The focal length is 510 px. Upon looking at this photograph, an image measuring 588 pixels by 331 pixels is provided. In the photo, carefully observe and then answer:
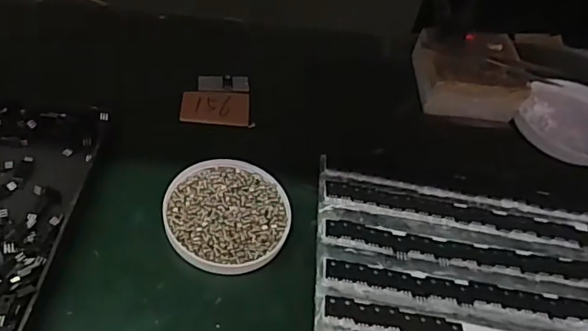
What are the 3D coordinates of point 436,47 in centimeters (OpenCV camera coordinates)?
(13.7, -11.8, 53.9)

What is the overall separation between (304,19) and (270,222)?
163.1 centimetres

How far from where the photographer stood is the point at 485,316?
38.6cm

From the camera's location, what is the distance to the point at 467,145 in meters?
0.570

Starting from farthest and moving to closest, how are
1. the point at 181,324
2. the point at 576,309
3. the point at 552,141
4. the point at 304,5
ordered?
the point at 304,5 → the point at 552,141 → the point at 576,309 → the point at 181,324

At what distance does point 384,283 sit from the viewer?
1.265 ft

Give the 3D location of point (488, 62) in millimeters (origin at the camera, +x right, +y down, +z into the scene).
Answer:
(183, -101, 537)

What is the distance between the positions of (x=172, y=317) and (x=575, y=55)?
552 millimetres

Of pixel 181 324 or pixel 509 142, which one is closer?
pixel 181 324

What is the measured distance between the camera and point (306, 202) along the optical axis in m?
0.434

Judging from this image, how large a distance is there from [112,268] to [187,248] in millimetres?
57

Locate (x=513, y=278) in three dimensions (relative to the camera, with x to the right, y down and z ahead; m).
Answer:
(0.153, 0.081, 0.409)

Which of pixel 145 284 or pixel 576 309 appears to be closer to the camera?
pixel 145 284

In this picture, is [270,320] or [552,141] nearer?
[270,320]

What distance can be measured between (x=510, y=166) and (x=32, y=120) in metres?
0.454

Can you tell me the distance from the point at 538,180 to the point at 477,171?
0.062 metres

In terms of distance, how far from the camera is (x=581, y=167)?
508 millimetres

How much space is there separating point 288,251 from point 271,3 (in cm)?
167.1

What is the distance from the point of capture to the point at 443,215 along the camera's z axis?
0.433 m

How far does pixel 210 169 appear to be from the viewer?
16.80 inches

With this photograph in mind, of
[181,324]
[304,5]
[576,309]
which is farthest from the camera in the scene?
[304,5]

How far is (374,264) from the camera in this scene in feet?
1.302

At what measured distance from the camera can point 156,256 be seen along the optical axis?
1.223ft
